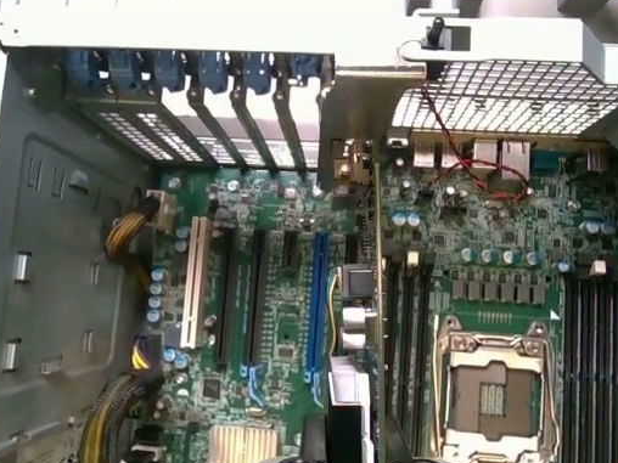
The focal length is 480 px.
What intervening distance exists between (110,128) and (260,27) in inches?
4.91

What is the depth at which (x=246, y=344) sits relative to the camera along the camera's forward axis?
1.021ft

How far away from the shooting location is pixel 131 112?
0.790 feet

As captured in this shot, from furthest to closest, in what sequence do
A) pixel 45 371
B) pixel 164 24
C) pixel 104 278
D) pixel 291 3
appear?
1. pixel 291 3
2. pixel 104 278
3. pixel 45 371
4. pixel 164 24

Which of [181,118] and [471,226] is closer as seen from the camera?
[181,118]

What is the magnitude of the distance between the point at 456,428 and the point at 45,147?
0.281 m

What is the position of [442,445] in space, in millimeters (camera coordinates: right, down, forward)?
(84, 136, 296)

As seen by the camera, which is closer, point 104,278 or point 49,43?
point 49,43

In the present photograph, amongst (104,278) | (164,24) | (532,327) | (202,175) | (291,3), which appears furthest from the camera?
(291,3)

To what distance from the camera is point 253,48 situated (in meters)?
0.185

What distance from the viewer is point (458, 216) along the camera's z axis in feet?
1.050

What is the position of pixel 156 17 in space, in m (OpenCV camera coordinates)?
(-0.059, -0.083, 0.189)

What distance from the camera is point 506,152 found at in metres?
0.294

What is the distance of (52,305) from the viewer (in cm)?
23.5

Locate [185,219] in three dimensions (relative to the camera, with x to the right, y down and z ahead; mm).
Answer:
(-86, -8, 334)

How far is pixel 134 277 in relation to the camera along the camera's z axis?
31.8 centimetres

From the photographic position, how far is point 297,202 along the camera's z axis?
13.00 inches

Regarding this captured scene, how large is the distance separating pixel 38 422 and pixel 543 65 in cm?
27.2

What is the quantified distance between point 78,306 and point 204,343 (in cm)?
9.0

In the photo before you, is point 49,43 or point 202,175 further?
point 202,175

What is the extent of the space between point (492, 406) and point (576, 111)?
0.600 ft

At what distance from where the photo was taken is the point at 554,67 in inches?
7.27

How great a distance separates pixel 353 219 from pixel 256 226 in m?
0.067
